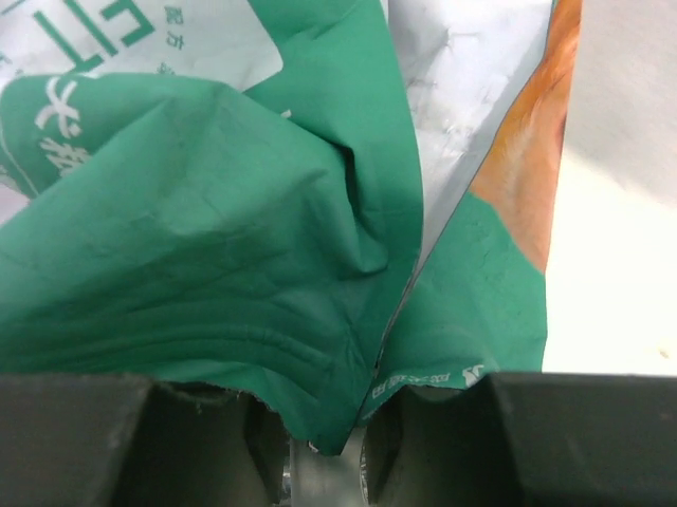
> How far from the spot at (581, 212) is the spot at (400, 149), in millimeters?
182
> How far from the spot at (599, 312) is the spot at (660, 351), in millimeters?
38
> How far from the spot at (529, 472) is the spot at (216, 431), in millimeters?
35
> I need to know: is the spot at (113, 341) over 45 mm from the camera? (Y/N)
Y.
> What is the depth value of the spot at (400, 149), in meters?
0.096
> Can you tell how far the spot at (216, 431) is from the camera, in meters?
0.049
